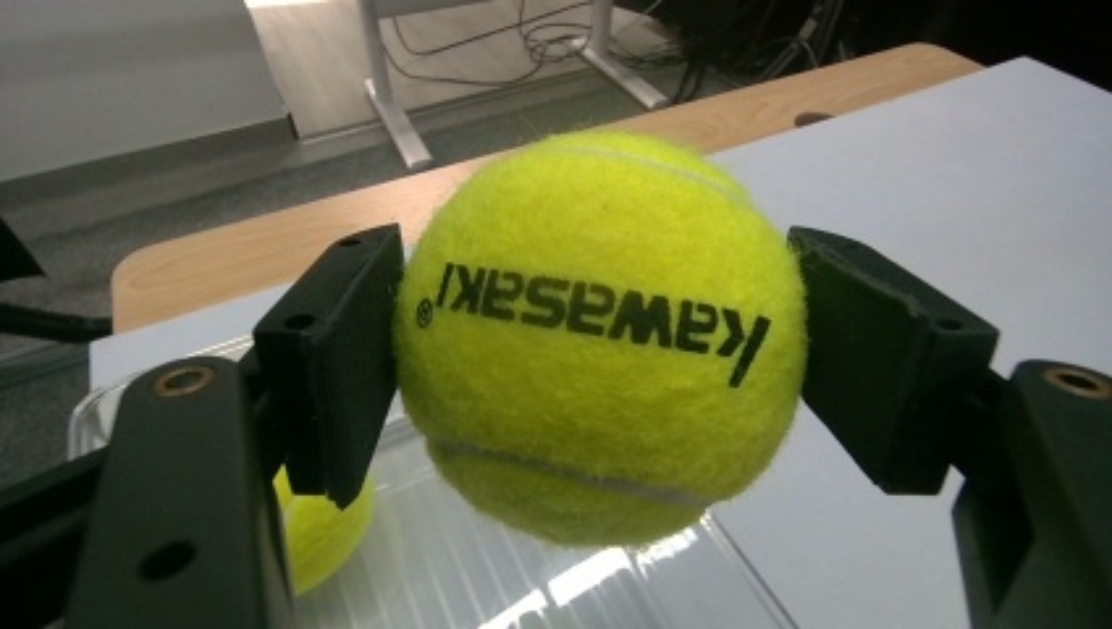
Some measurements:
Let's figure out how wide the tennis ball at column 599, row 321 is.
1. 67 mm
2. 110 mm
1

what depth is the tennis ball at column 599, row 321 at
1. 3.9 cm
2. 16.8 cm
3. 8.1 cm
3

